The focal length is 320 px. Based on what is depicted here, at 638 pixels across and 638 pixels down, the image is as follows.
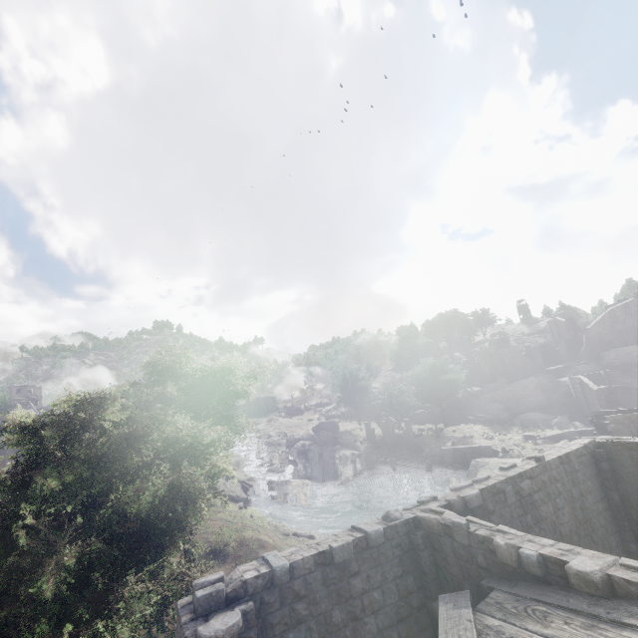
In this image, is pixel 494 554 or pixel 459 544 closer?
pixel 494 554

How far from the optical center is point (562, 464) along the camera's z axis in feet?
38.7

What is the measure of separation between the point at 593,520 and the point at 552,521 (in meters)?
2.54

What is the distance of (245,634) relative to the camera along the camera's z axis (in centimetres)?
604

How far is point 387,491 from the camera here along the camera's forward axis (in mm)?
40719

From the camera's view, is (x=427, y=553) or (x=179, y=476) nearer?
(x=427, y=553)

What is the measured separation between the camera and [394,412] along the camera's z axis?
6153cm

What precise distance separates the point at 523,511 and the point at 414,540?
4593 millimetres

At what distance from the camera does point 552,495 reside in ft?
36.3

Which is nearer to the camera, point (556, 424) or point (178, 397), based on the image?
point (178, 397)

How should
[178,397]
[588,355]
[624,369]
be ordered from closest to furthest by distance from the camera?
1. [178,397]
2. [624,369]
3. [588,355]

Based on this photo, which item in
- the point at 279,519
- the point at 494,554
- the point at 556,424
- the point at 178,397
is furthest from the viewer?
the point at 556,424

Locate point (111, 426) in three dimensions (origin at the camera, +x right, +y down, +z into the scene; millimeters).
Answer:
(-6867, 3540, 10539)

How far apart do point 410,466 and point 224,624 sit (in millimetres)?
44034

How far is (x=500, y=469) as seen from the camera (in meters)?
11.4

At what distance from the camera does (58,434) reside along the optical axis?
29.3ft

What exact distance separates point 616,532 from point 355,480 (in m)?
37.6

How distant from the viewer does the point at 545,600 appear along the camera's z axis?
557cm

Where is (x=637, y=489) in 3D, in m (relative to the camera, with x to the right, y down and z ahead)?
(11.93, 6.40, 11.95)

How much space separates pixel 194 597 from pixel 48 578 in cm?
327

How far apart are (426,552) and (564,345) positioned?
7270 centimetres

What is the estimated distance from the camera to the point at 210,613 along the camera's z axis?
6102 millimetres

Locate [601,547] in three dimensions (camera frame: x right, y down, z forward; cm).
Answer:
(1024, 829, 1155)
